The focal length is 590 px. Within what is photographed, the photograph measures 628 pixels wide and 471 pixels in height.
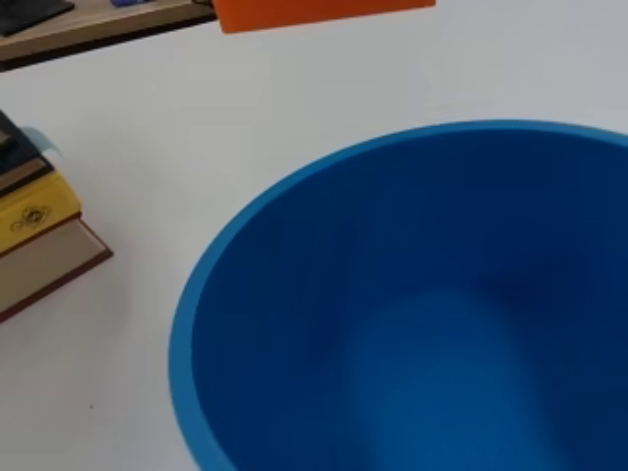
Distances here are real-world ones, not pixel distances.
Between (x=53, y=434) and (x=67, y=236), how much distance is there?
0.115 meters

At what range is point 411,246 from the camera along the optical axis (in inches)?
9.70

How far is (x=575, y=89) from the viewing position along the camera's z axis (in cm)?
41.8

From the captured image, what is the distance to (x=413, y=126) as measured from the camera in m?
0.423

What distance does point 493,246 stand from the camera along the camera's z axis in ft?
0.794

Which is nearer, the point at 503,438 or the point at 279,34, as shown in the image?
the point at 503,438

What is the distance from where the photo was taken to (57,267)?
355 millimetres

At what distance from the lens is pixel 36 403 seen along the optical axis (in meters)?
0.300

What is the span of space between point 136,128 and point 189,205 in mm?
137

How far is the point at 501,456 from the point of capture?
0.227m

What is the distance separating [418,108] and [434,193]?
0.733 ft

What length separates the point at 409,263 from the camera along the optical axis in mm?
251

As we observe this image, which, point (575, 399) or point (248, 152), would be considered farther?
point (248, 152)

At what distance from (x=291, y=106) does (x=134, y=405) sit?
27.5 centimetres

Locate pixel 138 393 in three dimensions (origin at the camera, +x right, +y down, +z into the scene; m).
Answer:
(-0.087, 0.077, 0.293)

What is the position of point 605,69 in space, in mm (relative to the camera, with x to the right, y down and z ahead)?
(206, -119, 430)

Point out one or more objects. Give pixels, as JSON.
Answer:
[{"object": "block", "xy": [314, 10]}]

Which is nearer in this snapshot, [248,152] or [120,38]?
[248,152]
